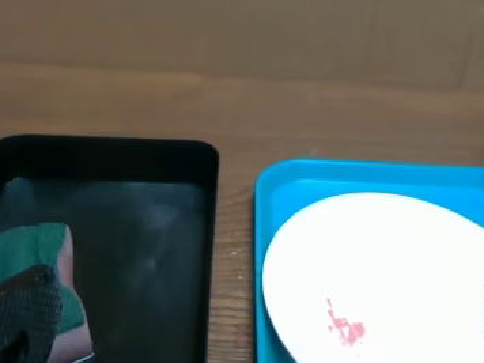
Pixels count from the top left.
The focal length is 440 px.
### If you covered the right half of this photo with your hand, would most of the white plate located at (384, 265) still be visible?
No

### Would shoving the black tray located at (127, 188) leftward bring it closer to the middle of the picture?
No

